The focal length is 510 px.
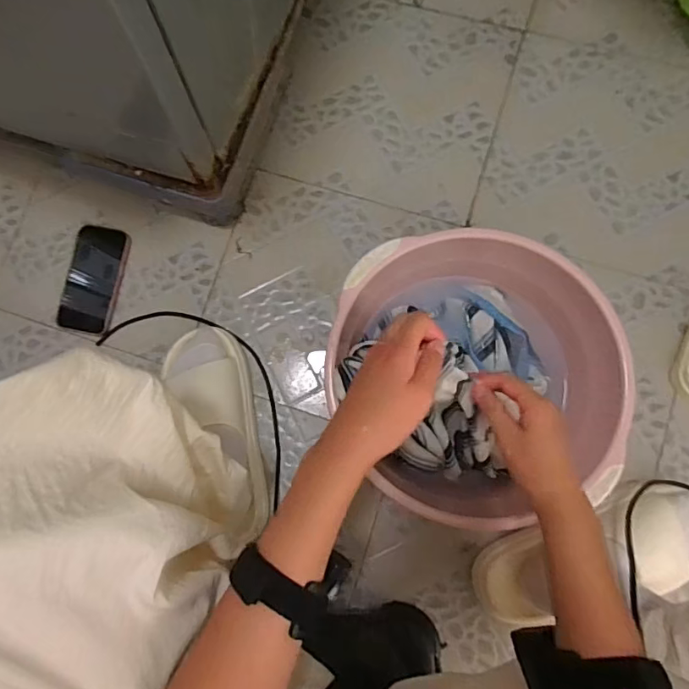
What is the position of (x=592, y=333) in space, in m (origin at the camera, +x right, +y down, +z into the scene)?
(0.262, -0.011, 0.568)

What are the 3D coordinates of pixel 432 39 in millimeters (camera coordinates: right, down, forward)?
(120, -428, 724)

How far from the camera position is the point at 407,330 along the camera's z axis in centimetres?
38.8

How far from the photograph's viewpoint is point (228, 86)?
0.550 metres

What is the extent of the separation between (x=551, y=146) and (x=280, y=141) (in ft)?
1.204

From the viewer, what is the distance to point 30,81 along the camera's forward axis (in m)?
0.517

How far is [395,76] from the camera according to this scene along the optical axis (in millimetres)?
716

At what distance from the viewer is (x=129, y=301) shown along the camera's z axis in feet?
2.210

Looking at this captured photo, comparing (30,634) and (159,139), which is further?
(159,139)

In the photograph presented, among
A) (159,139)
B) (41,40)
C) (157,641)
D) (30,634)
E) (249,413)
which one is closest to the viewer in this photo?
(30,634)

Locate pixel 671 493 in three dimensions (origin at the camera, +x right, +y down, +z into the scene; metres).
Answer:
(0.354, 0.163, 0.587)

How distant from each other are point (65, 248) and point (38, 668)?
57.8cm

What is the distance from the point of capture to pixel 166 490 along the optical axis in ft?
1.317

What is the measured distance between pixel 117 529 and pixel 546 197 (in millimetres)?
645

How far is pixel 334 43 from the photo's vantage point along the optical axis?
0.724 meters

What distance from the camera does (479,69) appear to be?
71.8 centimetres

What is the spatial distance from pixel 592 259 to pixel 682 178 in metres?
0.154

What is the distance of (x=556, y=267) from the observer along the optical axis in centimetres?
55.7

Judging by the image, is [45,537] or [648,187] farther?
[648,187]

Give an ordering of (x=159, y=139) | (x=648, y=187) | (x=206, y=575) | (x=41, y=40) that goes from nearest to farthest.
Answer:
(x=206, y=575) → (x=41, y=40) → (x=159, y=139) → (x=648, y=187)

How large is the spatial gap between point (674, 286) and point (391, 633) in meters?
0.545

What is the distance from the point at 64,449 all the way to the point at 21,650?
0.115 m

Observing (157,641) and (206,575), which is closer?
(157,641)
